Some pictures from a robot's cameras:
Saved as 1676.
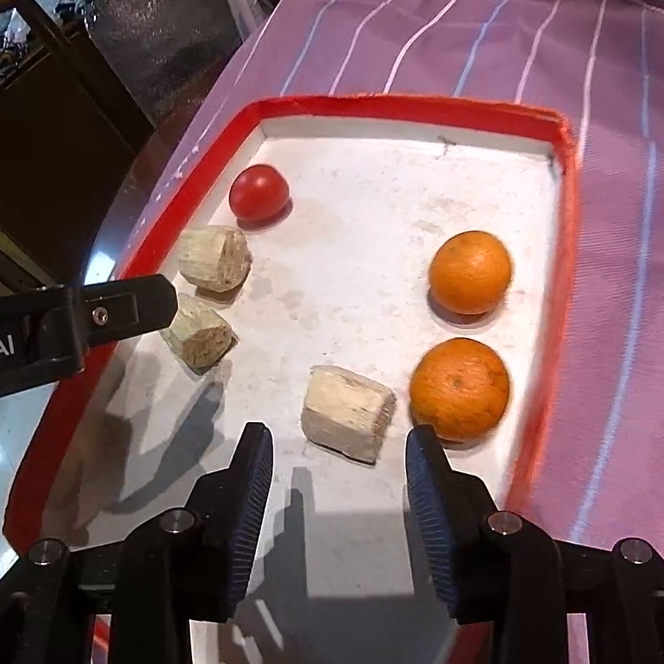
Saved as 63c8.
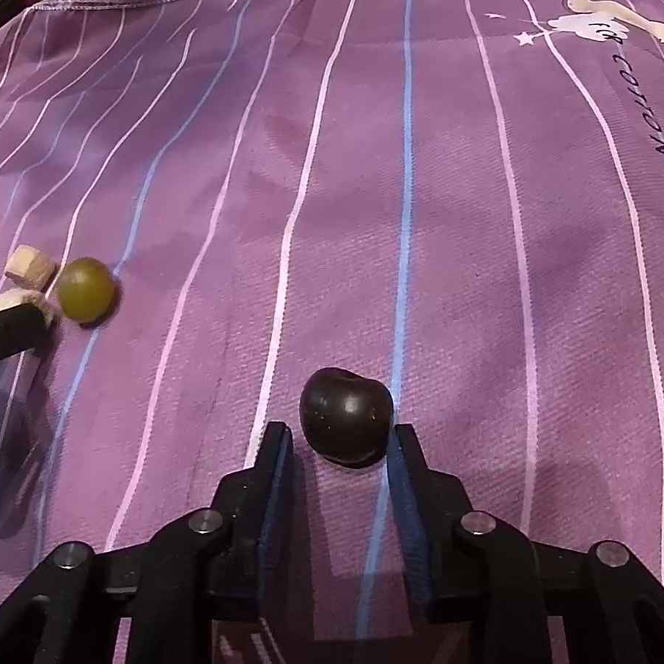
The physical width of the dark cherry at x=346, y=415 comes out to 1 inch.
